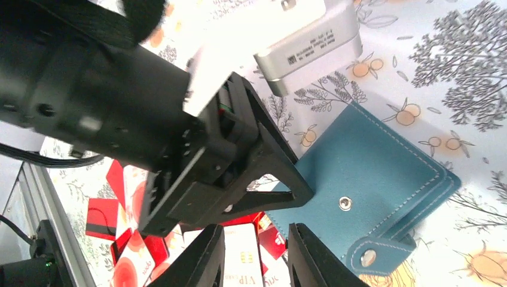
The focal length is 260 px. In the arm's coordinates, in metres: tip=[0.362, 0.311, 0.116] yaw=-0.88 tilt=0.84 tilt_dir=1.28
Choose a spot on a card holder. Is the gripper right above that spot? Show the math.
Card holder: pixel (381, 185)
Where the gripper would land: (332, 222)
Error right in the picture ≈ 0.031 m
Error up in the picture ≈ 0.022 m
Picture right, in the arm's axes = (cos(yaw), sin(yaw)) = (cos(-0.88), sin(-0.88)) = (0.637, -0.771)
Picture up, in the arm's axes = (-sin(yaw), cos(yaw)) = (0.771, 0.637)
Move = error right · picture right + error up · picture up = 0.031 · (0.637, -0.771) + 0.022 · (0.771, 0.637) = (0.037, -0.010) m
Goal = tip + move = (0.362, 0.311) + (0.037, -0.010) = (0.399, 0.301) m
Distance to move = √(0.037² + (-0.010)²) = 0.038 m
Lined up (within 0.02 m)? 0.038 ≥ 0.02, so no
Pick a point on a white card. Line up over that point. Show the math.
White card: pixel (241, 272)
Where the gripper would land: (332, 222)
Error right in the picture ≈ -0.084 m
Error up in the picture ≈ -0.043 m
Picture right, in the arm's axes = (cos(yaw), sin(yaw)) = (cos(-0.88), sin(-0.88)) = (0.637, -0.771)
Picture up, in the arm's axes = (-sin(yaw), cos(yaw)) = (0.771, 0.637)
Move = error right · picture right + error up · picture up = -0.084 · (0.637, -0.771) + (-0.043) · (0.771, 0.637) = (-0.087, 0.037) m
Goal = tip + move = (0.362, 0.311) + (-0.087, 0.037) = (0.275, 0.348) m
Distance to move = √((-0.087)² + 0.037²) = 0.095 m
Lined up to begin with (within 0.02 m)? 0.095 ≥ 0.02, so no
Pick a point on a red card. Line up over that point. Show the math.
Red card: pixel (103, 206)
Where the gripper would land: (332, 222)
Error right in the picture ≈ -0.330 m
Error up in the picture ≈ 0.008 m
Picture right, in the arm's axes = (cos(yaw), sin(yaw)) = (cos(-0.88), sin(-0.88)) = (0.637, -0.771)
Picture up, in the arm's axes = (-sin(yaw), cos(yaw)) = (0.771, 0.637)
Move = error right · picture right + error up · picture up = -0.330 · (0.637, -0.771) + 0.008 · (0.771, 0.637) = (-0.204, 0.260) m
Goal = tip + move = (0.362, 0.311) + (-0.204, 0.260) = (0.158, 0.571) m
Distance to move = √((-0.204)² + 0.260²) = 0.330 m
Lined up to begin with (within 0.02 m)? 0.330 ≥ 0.02, so no
